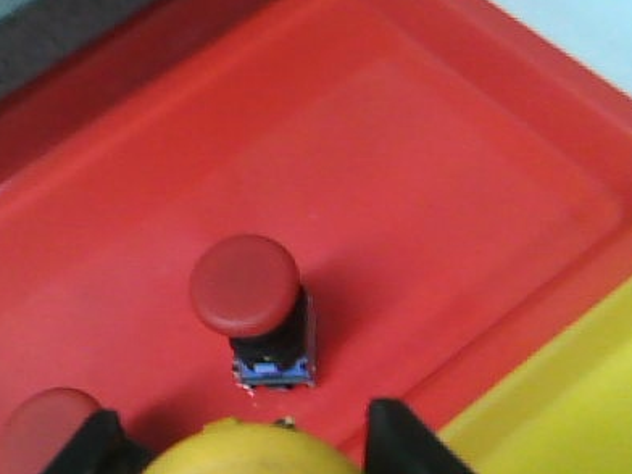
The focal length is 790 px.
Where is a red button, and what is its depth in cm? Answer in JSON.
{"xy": [245, 284], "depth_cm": 27.0}
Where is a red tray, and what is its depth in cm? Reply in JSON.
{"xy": [324, 99], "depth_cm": 39.1}
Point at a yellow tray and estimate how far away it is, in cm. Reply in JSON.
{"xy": [621, 437], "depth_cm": 29.4}
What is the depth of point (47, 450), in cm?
25.9
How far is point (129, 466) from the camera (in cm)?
10.9
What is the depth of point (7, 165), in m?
0.404
